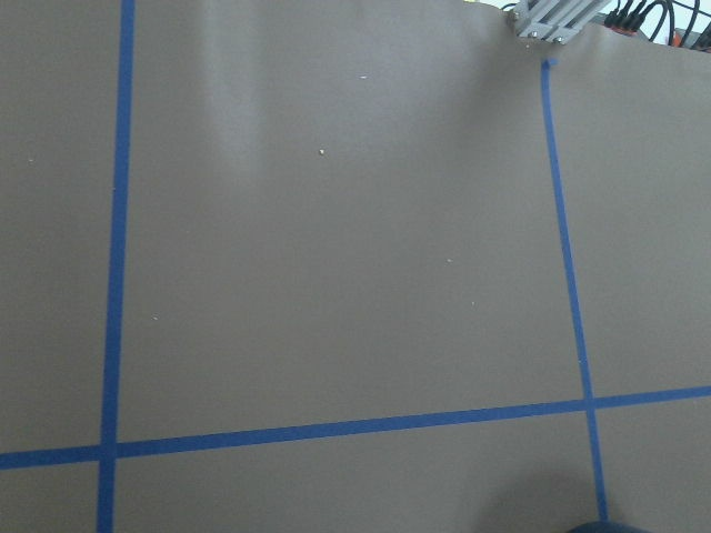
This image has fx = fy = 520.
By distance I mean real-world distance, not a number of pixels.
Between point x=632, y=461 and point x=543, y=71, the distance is 0.392 m.
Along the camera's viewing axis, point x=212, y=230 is 0.394 m out.
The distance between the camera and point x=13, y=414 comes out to 0.331 m.
